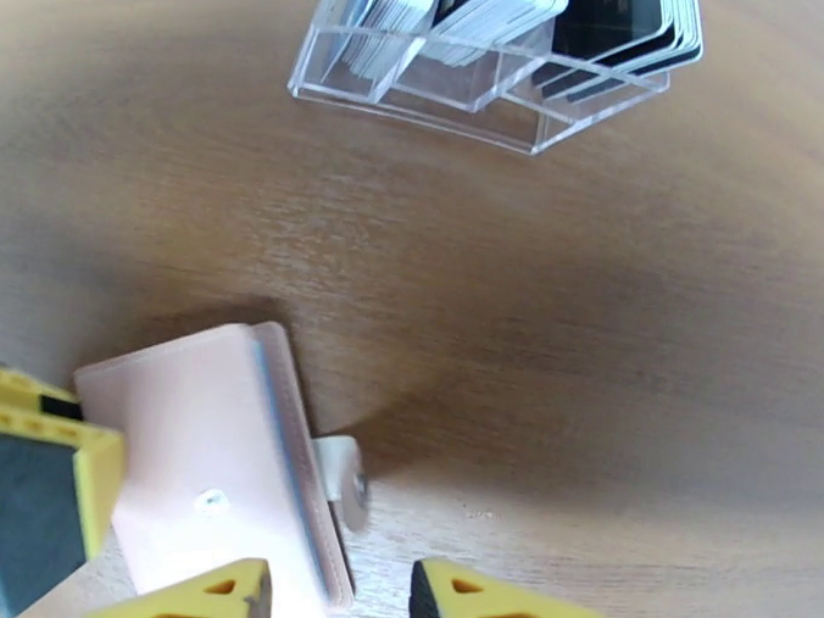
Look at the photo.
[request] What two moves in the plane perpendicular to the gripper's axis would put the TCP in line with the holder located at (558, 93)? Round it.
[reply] Move 6cm to the right and 8cm up.
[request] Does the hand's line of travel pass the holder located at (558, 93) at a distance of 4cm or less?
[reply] no
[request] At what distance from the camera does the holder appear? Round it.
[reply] I'd say 13cm.
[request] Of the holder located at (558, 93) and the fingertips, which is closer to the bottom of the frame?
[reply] The fingertips are closer to the bottom edge than the holder located at (558, 93).
